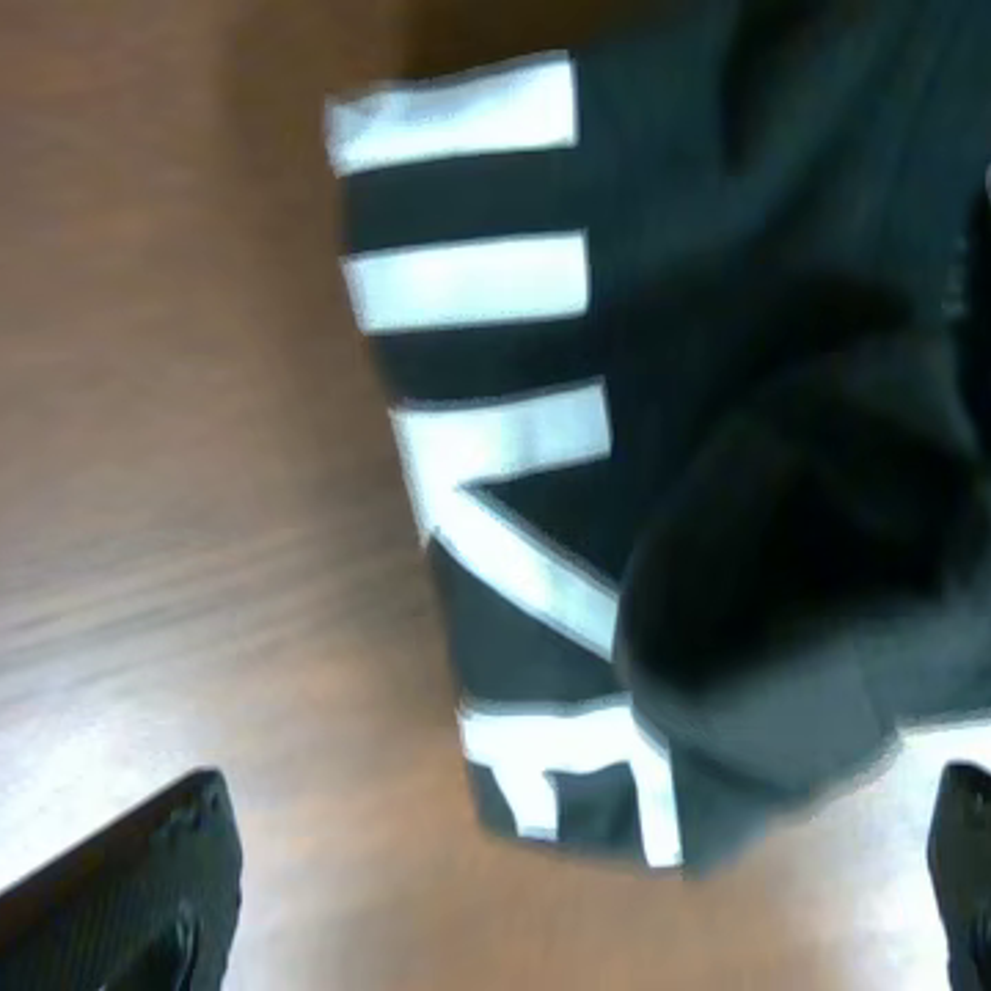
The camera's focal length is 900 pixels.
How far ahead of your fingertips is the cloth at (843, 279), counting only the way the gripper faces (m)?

~0.110 m.

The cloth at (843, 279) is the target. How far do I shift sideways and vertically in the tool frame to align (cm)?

5.1 cm to the right, then 3.3 cm up.

